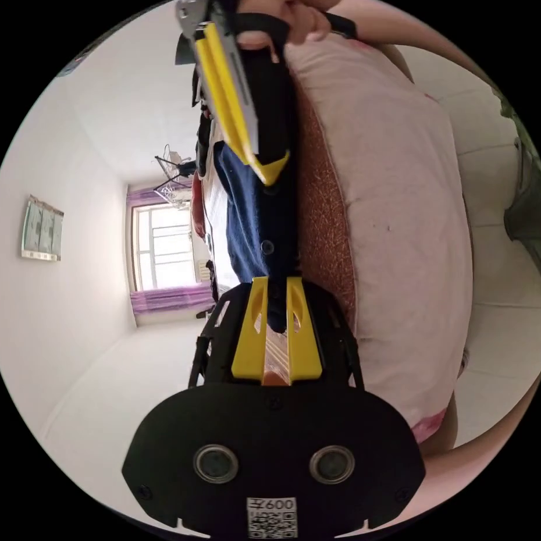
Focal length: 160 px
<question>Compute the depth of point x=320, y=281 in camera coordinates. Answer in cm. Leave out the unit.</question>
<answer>17.8</answer>
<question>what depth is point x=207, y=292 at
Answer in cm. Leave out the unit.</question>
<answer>466.8</answer>
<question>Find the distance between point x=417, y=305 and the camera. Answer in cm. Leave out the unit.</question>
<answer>9.7</answer>
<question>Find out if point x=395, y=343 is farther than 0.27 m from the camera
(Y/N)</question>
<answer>N</answer>
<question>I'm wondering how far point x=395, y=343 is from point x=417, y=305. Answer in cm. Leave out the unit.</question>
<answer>3.9</answer>
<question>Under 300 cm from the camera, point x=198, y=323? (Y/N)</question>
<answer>N</answer>
